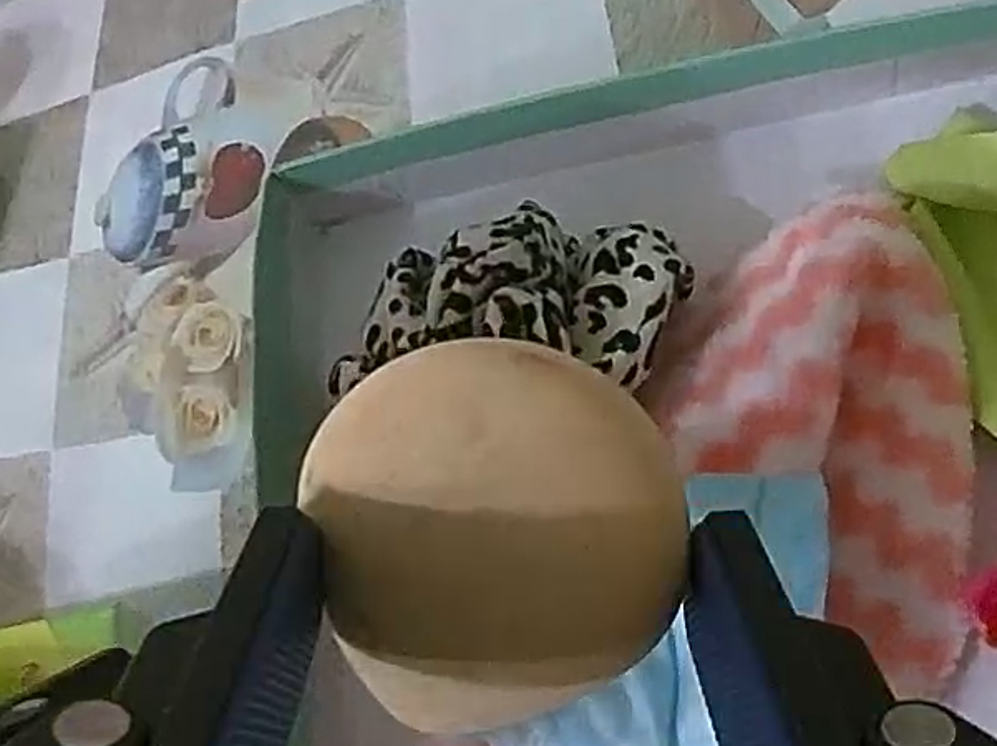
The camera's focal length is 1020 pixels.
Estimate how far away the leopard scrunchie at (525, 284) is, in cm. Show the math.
Real size ≈ 7.2 cm
Edges: (370, 305), (691, 291)
Apparent size = sqrt((691 - 370)^2 + (305 - 291)^2) = 321 px
Distance = focal length * real size / apparent size = 1020 * 7.2 / 321 = 22.9 cm
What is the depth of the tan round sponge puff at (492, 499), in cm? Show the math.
Real size ≈ 4.7 cm
Edges: (450, 341), (549, 710)
Apparent size = sqrt((549 - 450)^2 + (710 - 341)^2) = 382 px
Distance = focal length * real size / apparent size = 1020 * 4.7 / 382 = 12.5 cm
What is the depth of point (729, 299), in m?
0.226
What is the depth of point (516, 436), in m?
0.116
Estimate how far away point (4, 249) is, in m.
0.327
